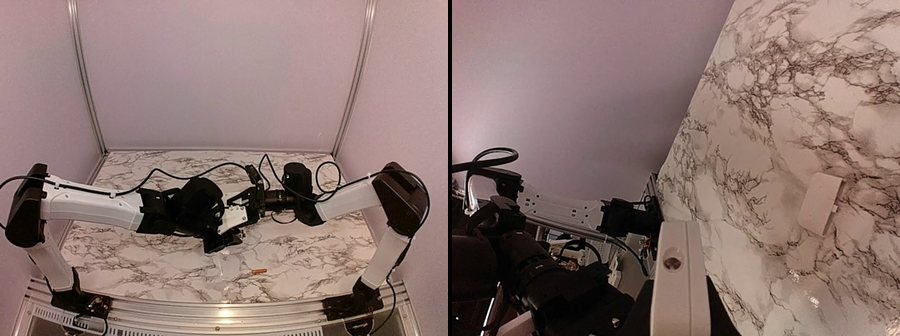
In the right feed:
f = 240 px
- the small white battery cover at pixel (821, 203) lateral displacement: Right by 14 cm
- the small white battery cover at pixel (821, 203) distance along gripper axis: 9 cm
